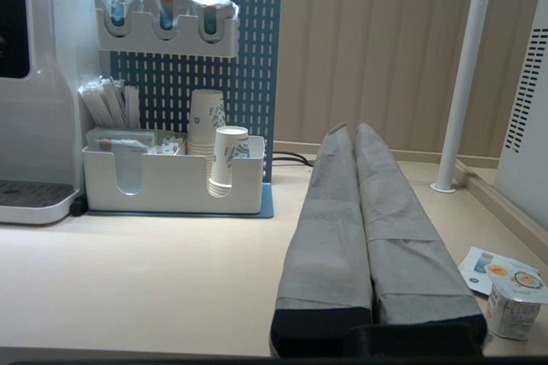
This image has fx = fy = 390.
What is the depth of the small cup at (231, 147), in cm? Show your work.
Actual size ≈ 9.8 cm
Edges: (226, 185), (235, 127)
Size in pixels = sqrt((235 - 226)^2 + (185 - 127)^2) = 59 px
Depth = focal length * actual size / size in pixels = 390 * 9.8 / 59 = 64.8 cm
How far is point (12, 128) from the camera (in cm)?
61.7
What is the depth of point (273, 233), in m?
0.62
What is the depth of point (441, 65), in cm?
100.1
